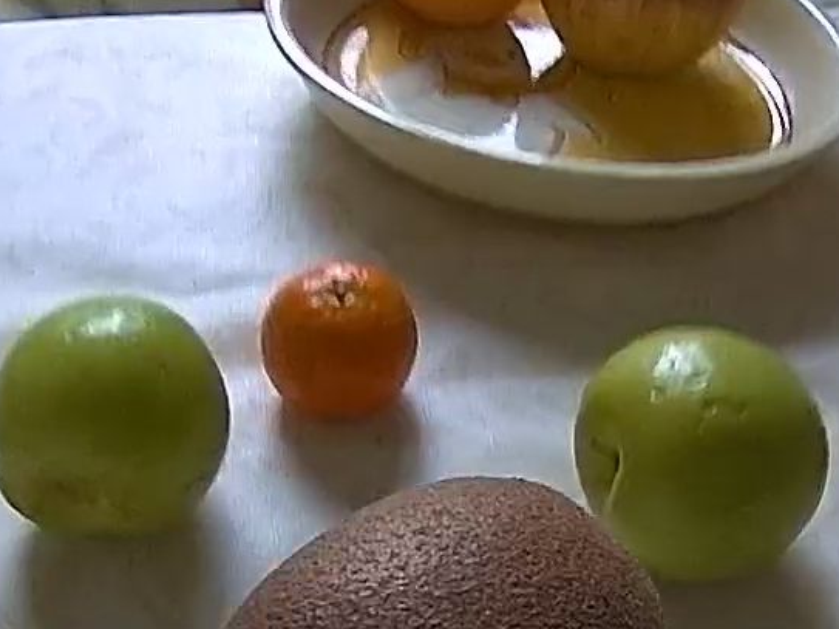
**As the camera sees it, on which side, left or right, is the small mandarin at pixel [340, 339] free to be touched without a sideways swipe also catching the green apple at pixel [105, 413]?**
right

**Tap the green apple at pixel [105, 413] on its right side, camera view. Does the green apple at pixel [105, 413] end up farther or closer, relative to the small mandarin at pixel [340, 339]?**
farther

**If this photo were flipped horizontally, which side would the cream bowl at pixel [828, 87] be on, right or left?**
left

